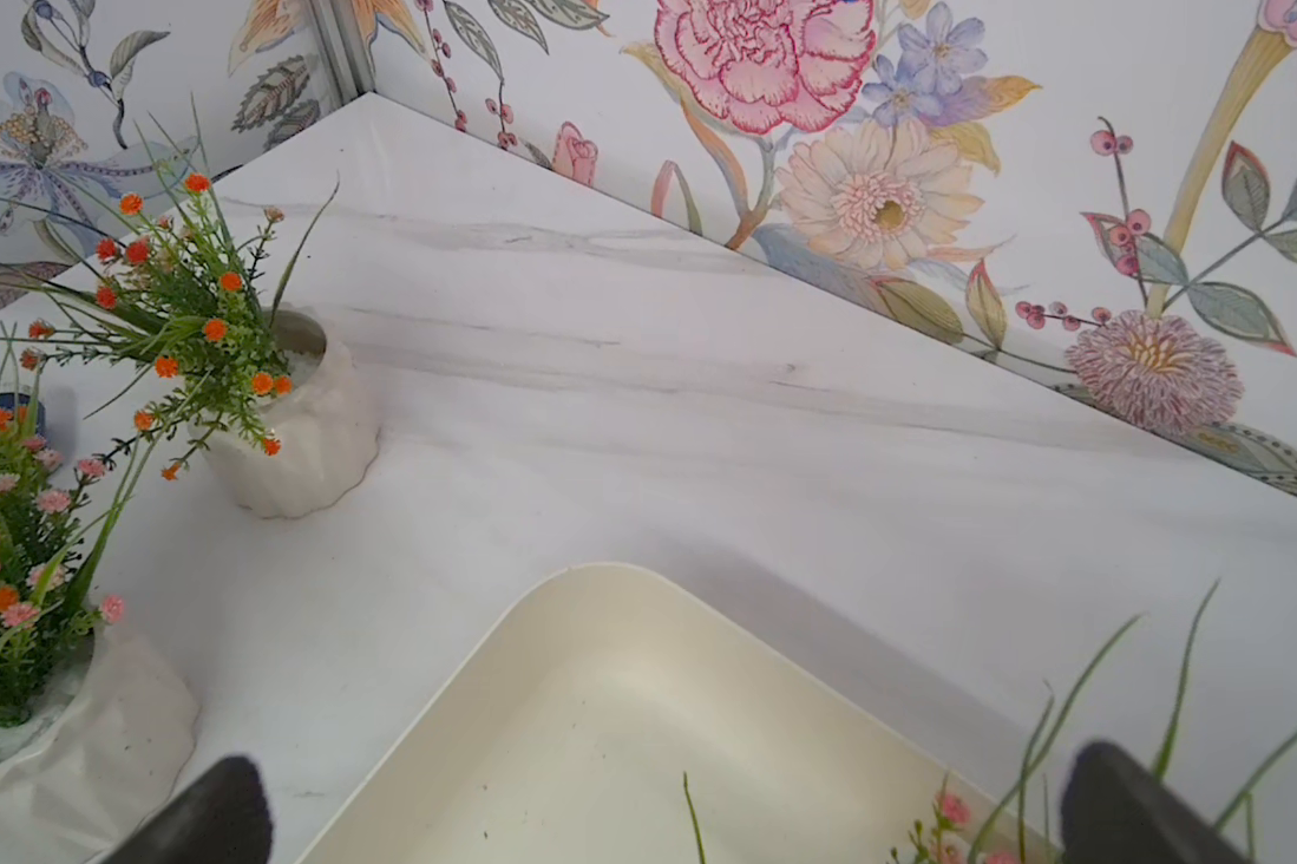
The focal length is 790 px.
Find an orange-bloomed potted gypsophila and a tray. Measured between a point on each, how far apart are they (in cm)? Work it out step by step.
Orange-bloomed potted gypsophila: pixel (266, 381), depth ≈ 34.8 cm
Tray: pixel (509, 844), depth ≈ 34.6 cm
Difference in the image plane ≈ 21.7 cm
Depth difference = 34.8 - 34.6 = 0.2 cm
Total distance = √(difference in the image plane² + depth difference²) = √(21.7² + 0.2²) = 21.7 cm
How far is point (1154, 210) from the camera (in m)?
0.42
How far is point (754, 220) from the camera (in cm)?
59.6
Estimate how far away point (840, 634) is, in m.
0.41
